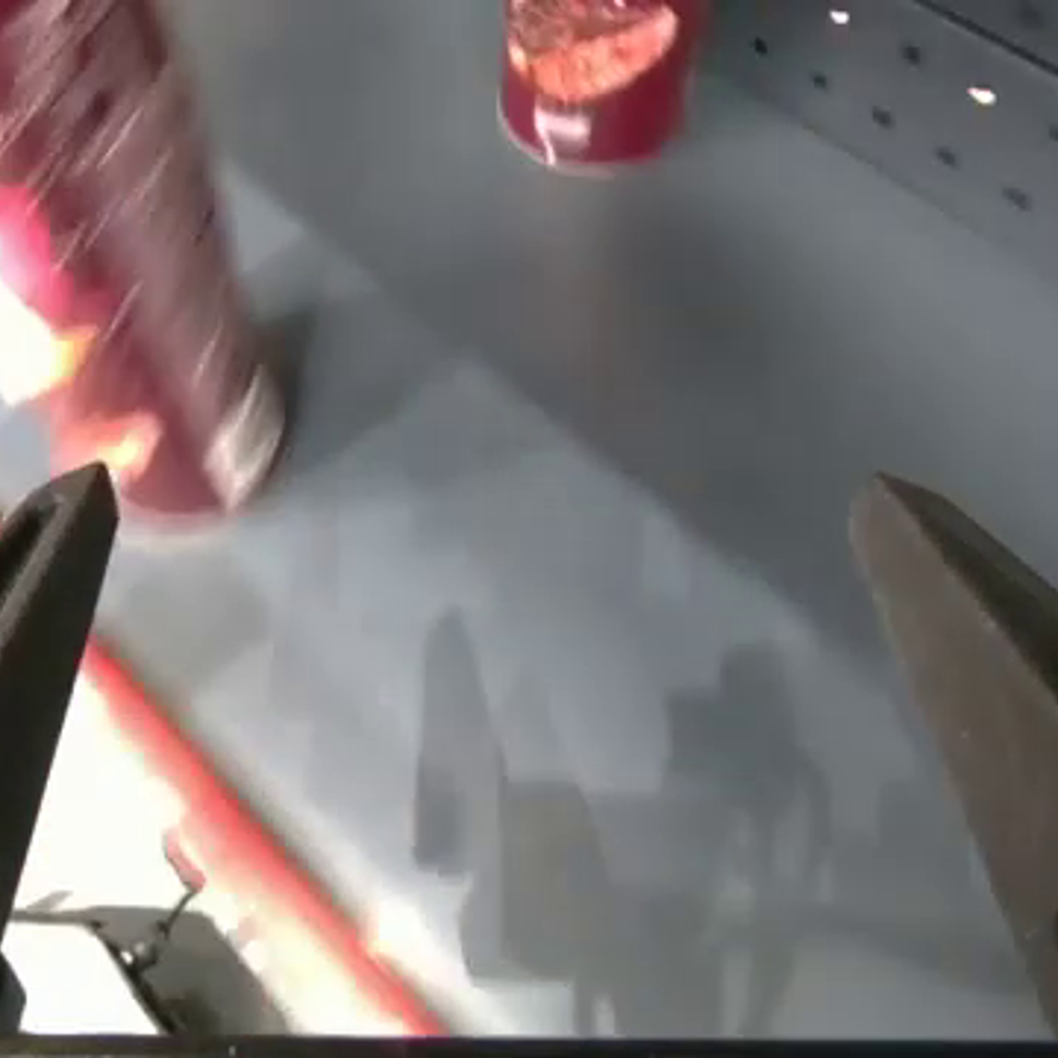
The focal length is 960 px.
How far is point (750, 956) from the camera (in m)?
0.24
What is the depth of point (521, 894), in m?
0.25
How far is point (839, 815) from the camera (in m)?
0.26
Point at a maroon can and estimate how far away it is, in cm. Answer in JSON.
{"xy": [598, 54], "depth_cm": 31.1}
